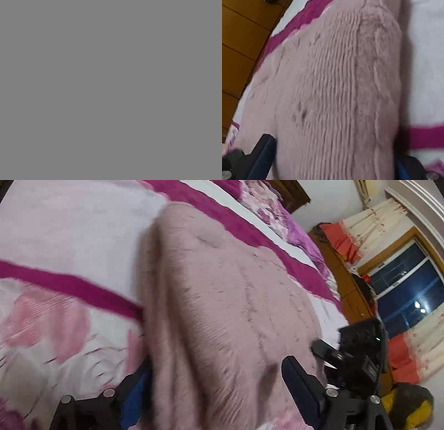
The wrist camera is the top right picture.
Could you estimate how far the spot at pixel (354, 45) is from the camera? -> 10.4 cm
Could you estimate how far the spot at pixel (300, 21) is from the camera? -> 45.3 cm
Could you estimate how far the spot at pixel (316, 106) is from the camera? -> 9.9 cm
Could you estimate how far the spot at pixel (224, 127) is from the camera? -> 166.4 cm
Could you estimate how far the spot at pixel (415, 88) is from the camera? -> 10.5 cm
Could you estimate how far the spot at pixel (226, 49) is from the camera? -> 164.0 cm
